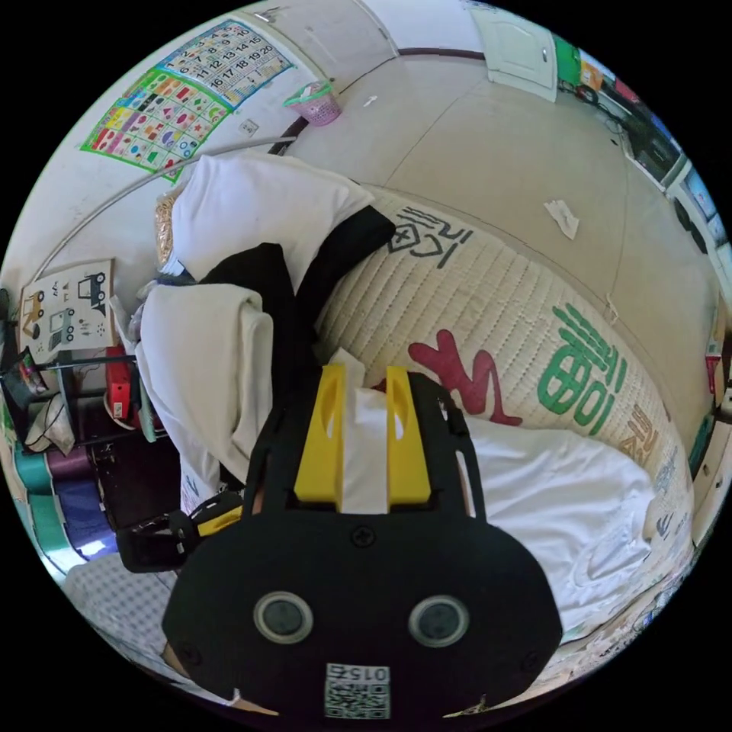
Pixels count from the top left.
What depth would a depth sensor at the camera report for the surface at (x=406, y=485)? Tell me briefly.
Approximately 61 mm.

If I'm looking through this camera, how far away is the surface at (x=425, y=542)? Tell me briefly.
Estimated at 42 mm.

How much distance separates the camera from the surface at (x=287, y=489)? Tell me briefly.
I'd estimate 59 mm.

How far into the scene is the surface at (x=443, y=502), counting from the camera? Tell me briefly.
About 55 mm.

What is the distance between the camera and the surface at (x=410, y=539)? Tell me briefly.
I'd estimate 43 mm.

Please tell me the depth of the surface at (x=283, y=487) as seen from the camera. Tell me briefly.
The camera is 60 mm from the surface at (x=283, y=487).

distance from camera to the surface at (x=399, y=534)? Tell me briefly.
I'd say 45 mm.

